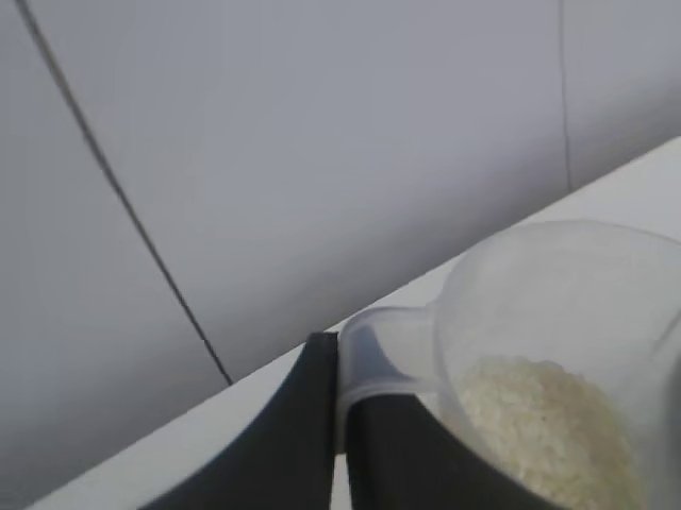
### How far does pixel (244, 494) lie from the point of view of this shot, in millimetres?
63 mm

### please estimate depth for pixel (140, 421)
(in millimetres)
476 mm

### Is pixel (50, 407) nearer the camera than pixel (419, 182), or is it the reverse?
pixel (50, 407)

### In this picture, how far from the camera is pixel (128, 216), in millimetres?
402 mm

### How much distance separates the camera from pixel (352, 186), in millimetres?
476 mm

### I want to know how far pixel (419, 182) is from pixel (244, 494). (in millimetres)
457 mm

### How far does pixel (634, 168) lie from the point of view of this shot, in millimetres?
484 mm

